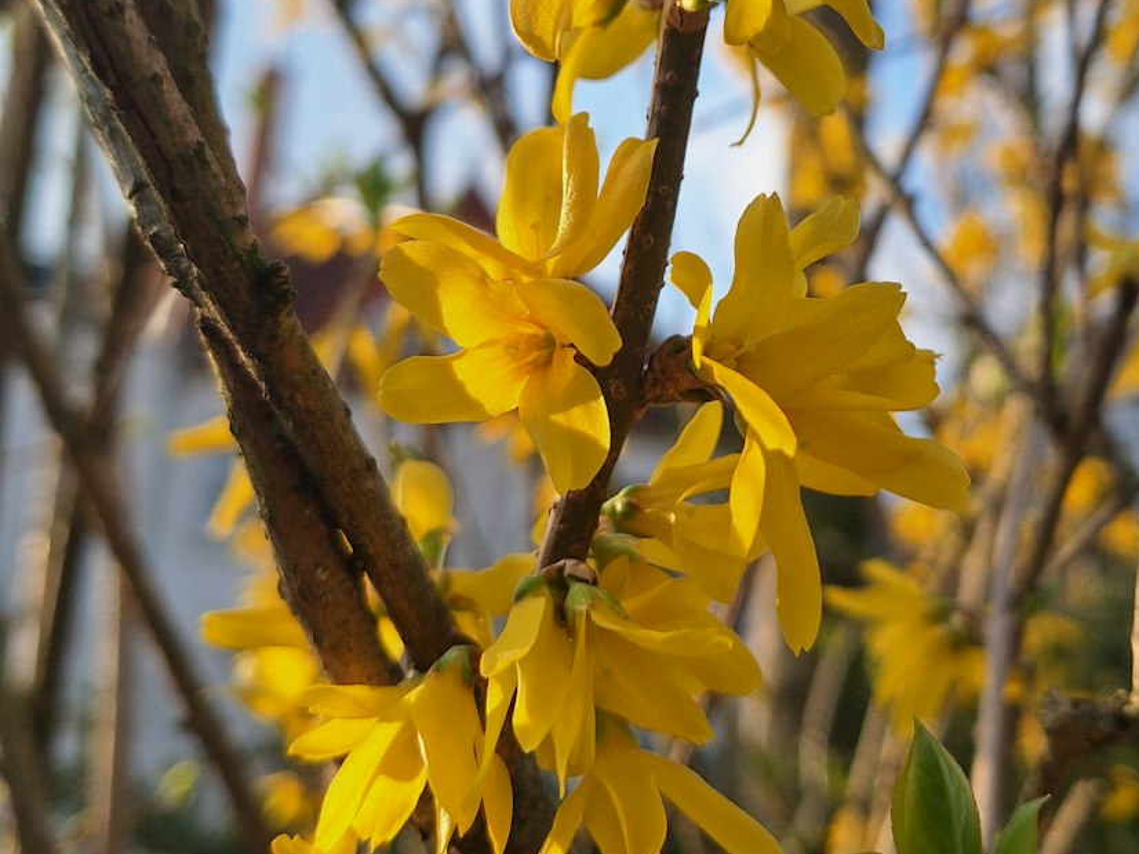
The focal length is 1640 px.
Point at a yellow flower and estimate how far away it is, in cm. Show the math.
Position in the image: (811, 389)
Edge pixels: (771, 195), (811, 639)
Size in pixels = √((811 − 771)² + (639 − 195)²) = 446 px
Real size ≈ 3.9 cm
Depth = focal length × real size / size in pixels = 1640 × 3.9 / 446 = 14.3 cm
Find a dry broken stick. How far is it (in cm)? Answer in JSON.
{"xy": [221, 251], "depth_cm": 13.8}
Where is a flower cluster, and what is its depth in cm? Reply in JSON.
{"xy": [644, 553], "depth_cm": 15.1}
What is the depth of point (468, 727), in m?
0.142
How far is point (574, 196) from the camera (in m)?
0.145
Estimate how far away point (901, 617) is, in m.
0.307
